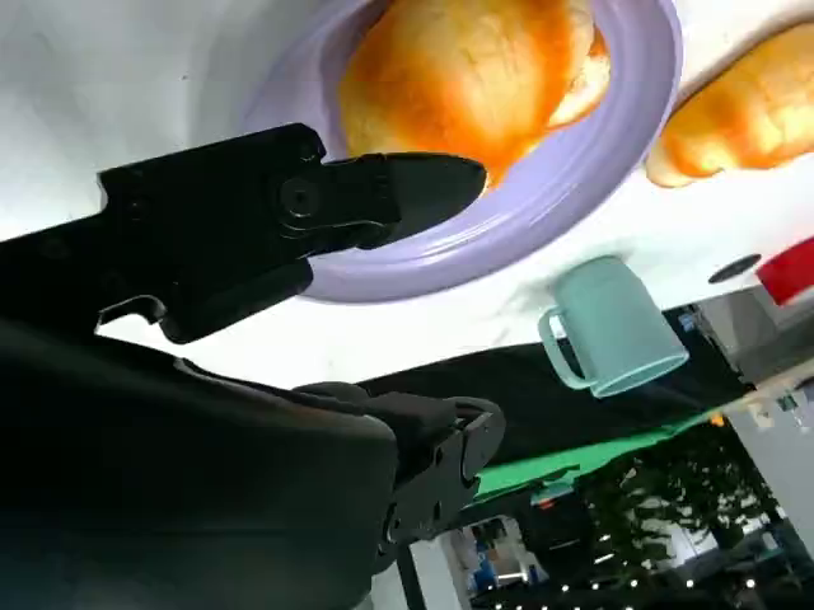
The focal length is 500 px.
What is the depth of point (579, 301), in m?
0.399
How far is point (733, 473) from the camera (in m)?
3.326
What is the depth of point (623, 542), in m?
3.464
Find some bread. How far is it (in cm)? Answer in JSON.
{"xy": [751, 121], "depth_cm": 23.3}
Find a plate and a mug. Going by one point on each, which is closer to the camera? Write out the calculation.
Plate: at (564, 181), depth ≈ 26.1 cm
Mug: at (626, 346), depth ≈ 37.8 cm
Comparison: 26.1 < 37.8
Closer: plate
